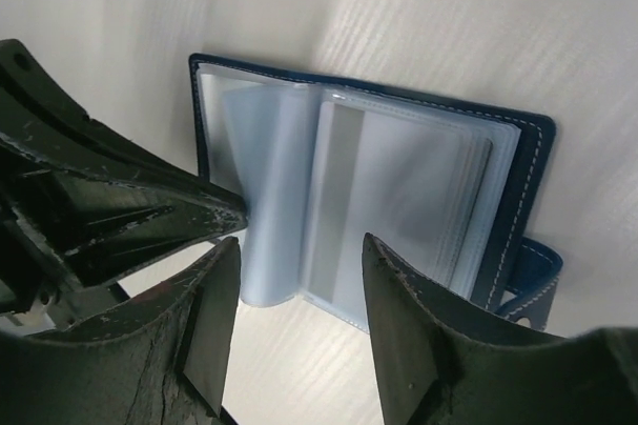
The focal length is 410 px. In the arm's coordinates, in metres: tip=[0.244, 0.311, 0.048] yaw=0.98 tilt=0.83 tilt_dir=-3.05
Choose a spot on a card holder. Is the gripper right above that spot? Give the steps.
Card holder: at (530, 133)
Spot straight below the gripper: (345, 221)
Error right in the image ≈ 0.065 m
Error up in the image ≈ 0.043 m
Image right, in the arm's axes = (cos(yaw), sin(yaw)) = (cos(0.98), sin(0.98)) = (0.557, 0.830)
Image up, in the arm's axes = (-sin(yaw), cos(yaw)) = (-0.830, 0.557)
Move = error right × image right + error up × image up = 0.065 × (0.557, 0.830) + 0.043 × (-0.830, 0.557) = (0.001, 0.078) m
Target = tip + move = (0.244, 0.311) + (0.001, 0.078) = (0.245, 0.389) m
Distance to move = √(0.001² + 0.078²) = 0.078 m
Lined up (within 0.02 m)? 0.078 ≥ 0.02, so no
